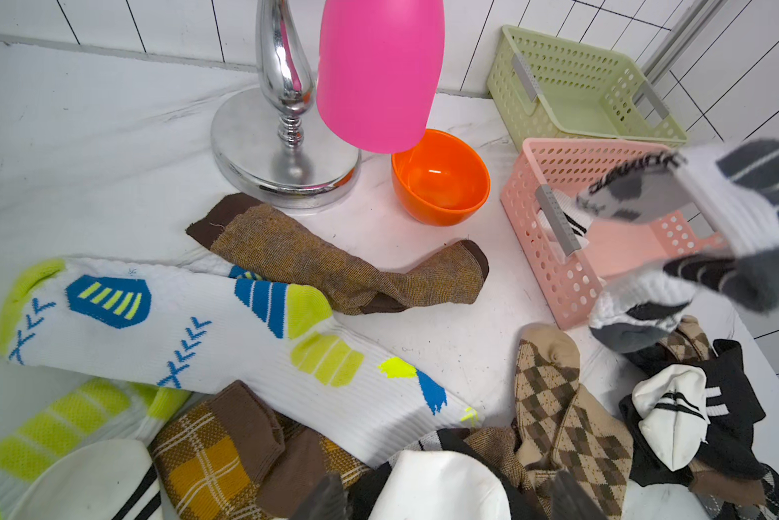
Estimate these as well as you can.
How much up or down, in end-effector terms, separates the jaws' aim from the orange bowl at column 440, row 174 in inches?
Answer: In the end effector frame, the vertical misalignment between the approach axis and the orange bowl at column 440, row 174 is 1 in up.
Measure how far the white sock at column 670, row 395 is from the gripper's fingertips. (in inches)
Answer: The separation between the fingertips and the white sock at column 670, row 395 measures 14 in.
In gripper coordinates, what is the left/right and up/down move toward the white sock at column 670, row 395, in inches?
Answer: The in-plane displacement from the gripper axis to the white sock at column 670, row 395 amounts to 9 in right and 6 in down.
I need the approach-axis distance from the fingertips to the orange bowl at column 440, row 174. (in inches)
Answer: The orange bowl at column 440, row 174 lies ahead of the gripper tips, along the gripper axis, by 14 in.
